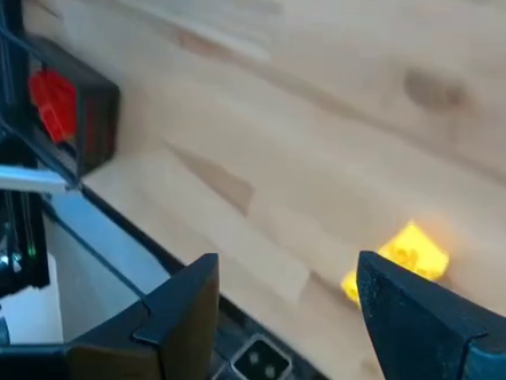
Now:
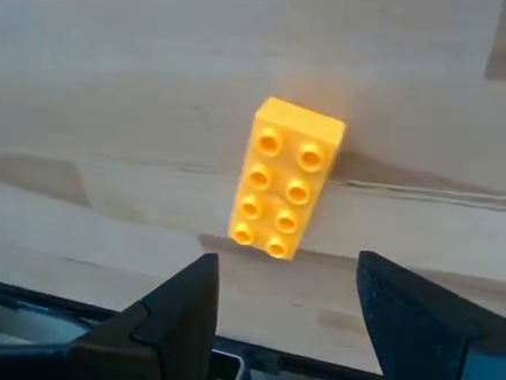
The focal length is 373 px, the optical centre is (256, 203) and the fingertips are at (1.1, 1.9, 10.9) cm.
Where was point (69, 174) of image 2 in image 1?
[245, 191]
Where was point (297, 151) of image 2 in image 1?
[415, 265]
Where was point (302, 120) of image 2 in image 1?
[425, 249]
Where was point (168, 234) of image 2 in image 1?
[291, 260]
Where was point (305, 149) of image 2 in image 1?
[421, 267]
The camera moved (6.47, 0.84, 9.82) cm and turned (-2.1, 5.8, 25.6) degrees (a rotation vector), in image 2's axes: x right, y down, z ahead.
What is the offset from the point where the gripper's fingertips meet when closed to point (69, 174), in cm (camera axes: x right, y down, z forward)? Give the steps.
In image 1: (245, 191)
Lens distortion: small
With the camera's turn undone = (245, 191) rotated by (2.1, -5.8, -25.6) degrees = (201, 192)
Disparity in x = 201 - 69 = 132 px
Pixels from centre = 201 - 256 = -55 px
Depth = (focal length * move right - pixels from centre * move ahead) / disparity = (373 * 6.47 - (-55) * 9.82) / 132 = (2413.31 - (-540.1)) / 132 = 2953.41 / 132 = 22.4 cm
Right of the camera = (x - centre x) * depth / focal length = (69 - 256) * 22.4 / 373 = -11.2 cm
Down from the camera = (y - centre y) * depth / focal length = (174 - 203) * 22.4 / 373 = -1.7 cm
Offset = (right, down, depth) - fingertips = (-11.2, -1.7, 22.4) - (1.1, 1.9, 10.9) = (-12.3, -3.6, 11.5) cm
Would the fingertips close on that exact spot? no
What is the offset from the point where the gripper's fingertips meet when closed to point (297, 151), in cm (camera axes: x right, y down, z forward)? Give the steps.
In image 1: (415, 265)
Lens distortion: small
With the camera's turn undone = (415, 265) rotated by (2.1, -5.8, -25.6) degrees = (381, 186)
Disparity in x = 381 - 297 = 84 px
Pixels from centre = 381 - 256 = 125 px
Depth = (focal length * move right - pixels from centre * move ahead) / disparity = (373 * 6.47 - 125 * 9.82) / 84 = (2413.31 - 1227.5) / 84 = 1185.81 / 84 = 14.1 cm
Right of the camera = (x - centre x) * depth / focal length = (297 - 256) * 14.1 / 373 = 1.5 cm
Down from the camera = (y - centre y) * depth / focal length = (151 - 203) * 14.1 / 373 = -2.0 cm
Offset = (right, down, depth) - fingertips = (1.5, -2.0, 14.1) - (1.1, 1.9, 10.9) = (0.4, -3.9, 3.2) cm
Would the fingertips close on that exact spot? no
